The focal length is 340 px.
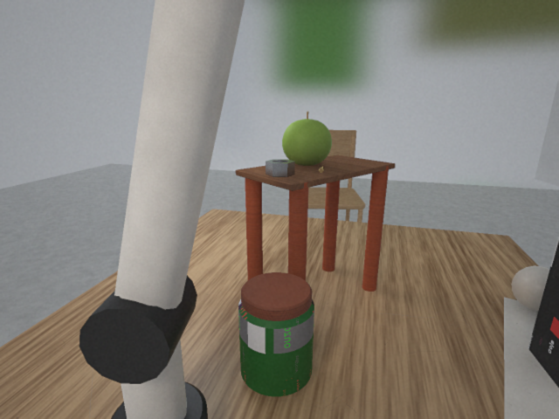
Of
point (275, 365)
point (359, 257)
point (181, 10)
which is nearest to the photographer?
point (181, 10)

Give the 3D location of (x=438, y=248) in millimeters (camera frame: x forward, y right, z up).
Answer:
(729, 342, -84)

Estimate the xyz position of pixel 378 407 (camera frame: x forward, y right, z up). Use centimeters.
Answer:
(34.8, 10.2, -20.4)

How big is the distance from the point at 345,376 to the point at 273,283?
13.8 centimetres

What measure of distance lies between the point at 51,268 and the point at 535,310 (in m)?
2.490

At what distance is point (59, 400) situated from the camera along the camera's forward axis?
0.354 meters

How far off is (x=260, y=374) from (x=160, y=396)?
11.2 cm

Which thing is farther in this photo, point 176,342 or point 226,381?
point 226,381

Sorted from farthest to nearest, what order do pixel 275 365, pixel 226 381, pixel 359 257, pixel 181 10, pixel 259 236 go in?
pixel 359 257
pixel 259 236
pixel 226 381
pixel 275 365
pixel 181 10

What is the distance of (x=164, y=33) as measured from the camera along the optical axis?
18.5cm

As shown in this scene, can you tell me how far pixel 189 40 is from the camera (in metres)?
0.185

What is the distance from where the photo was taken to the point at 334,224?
59.9cm

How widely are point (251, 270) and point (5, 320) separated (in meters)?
1.786

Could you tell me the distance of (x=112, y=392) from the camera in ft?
1.195

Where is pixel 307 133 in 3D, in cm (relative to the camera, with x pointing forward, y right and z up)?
(44.9, 3.7, 10.2)

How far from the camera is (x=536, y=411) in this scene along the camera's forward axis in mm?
343

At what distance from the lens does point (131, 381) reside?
245 millimetres

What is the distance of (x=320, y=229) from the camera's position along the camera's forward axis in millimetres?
836

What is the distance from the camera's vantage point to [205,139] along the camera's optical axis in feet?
0.699

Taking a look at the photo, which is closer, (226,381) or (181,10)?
(181,10)

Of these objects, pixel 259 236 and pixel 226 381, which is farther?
pixel 259 236

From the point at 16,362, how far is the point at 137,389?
0.839 feet

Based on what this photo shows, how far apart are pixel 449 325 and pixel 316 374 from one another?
21.7 centimetres
